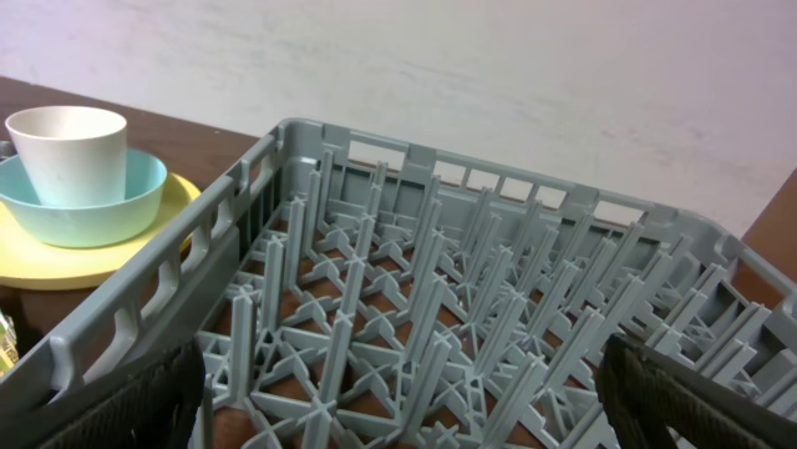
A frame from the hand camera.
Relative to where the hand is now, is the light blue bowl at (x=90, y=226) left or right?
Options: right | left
left
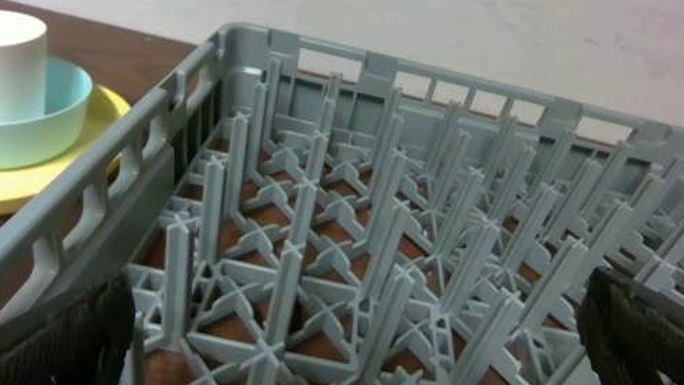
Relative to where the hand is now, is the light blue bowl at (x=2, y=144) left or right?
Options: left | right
left
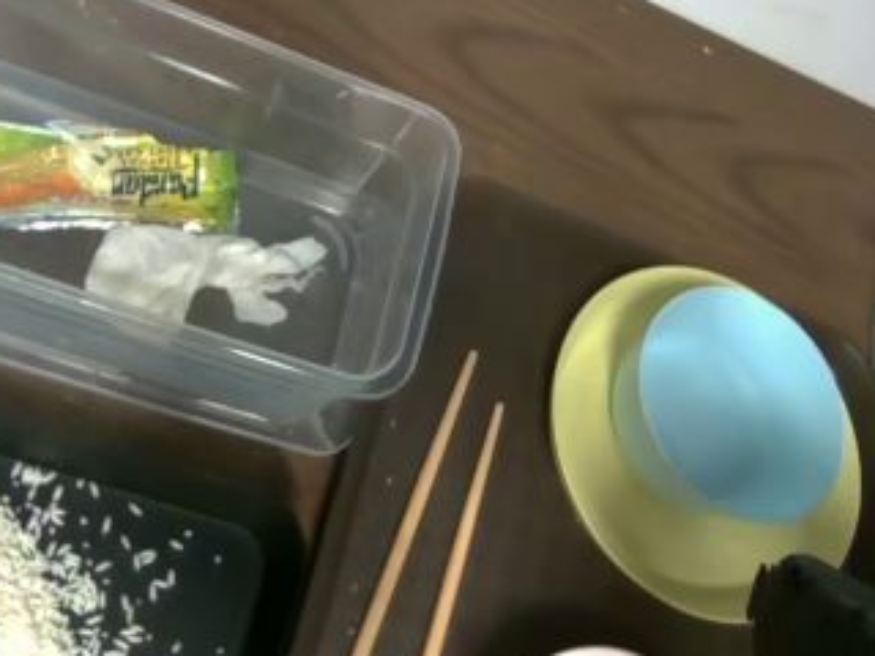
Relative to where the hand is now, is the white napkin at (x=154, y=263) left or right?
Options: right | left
left
